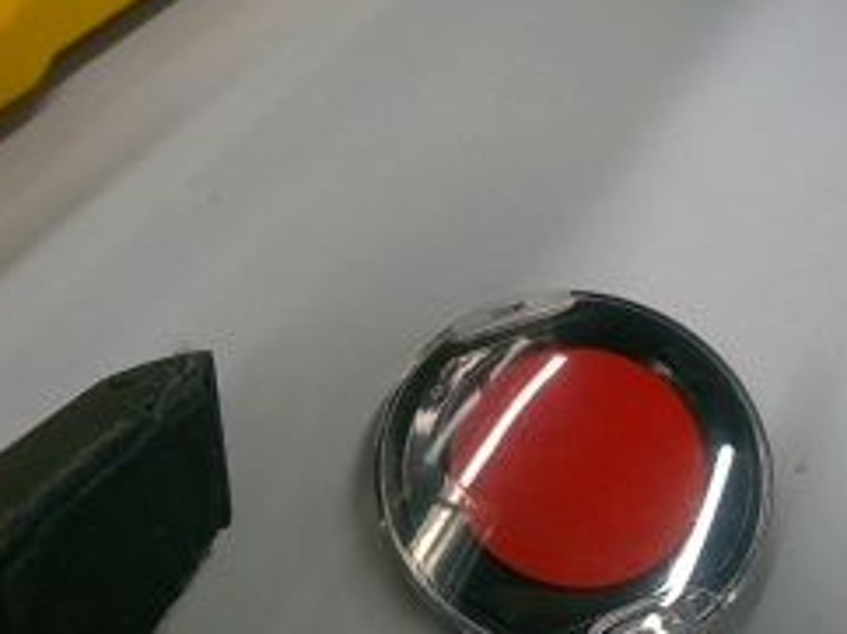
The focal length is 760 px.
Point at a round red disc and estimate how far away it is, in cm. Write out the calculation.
Location: (575, 443)
Opposite edges: (458, 427), (697, 507)
Apparent span = √((697 - 458)² + (507 - 427)²) = 252 px
Physical span ≈ 3.9 cm
Distance from the camera = focal length · physical span / apparent span = 760 · 3.9 / 252 = 11.8 cm
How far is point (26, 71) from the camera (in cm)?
16.0
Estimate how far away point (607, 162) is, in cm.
16.4
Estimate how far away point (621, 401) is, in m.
0.125
